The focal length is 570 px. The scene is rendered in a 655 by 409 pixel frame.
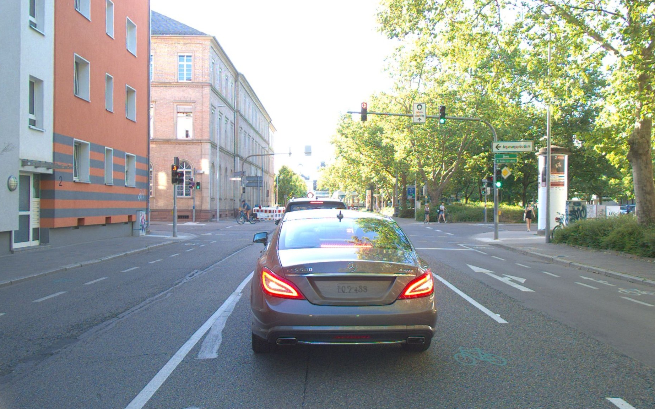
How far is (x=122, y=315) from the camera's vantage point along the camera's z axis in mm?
8140

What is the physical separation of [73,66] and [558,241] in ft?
60.6

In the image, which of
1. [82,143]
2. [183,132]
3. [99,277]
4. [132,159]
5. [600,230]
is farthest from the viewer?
[183,132]

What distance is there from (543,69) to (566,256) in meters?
7.73

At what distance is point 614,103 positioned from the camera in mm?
16357

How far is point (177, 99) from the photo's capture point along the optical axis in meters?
44.3

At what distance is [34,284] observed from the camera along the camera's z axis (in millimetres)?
11457

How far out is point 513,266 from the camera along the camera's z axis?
15014mm

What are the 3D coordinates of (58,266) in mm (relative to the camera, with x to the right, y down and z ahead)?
(-6385, 1410, 13755)

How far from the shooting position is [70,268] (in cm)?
1376

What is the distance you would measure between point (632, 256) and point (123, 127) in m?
19.4

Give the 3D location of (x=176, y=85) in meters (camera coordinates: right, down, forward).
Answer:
(-11.56, -8.68, 44.12)

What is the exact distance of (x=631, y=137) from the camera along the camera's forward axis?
17105 mm

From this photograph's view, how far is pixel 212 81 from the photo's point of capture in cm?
4526

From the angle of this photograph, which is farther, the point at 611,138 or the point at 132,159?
the point at 132,159

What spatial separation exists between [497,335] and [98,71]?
18960mm

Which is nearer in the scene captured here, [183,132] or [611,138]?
[611,138]

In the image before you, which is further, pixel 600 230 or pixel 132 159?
pixel 132 159

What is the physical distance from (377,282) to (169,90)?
42102 millimetres

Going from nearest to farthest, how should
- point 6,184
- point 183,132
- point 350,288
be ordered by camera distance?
point 350,288 → point 6,184 → point 183,132

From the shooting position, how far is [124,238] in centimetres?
2349

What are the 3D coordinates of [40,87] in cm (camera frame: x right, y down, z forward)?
(-864, -336, 1739)

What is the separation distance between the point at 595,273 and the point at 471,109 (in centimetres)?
3367
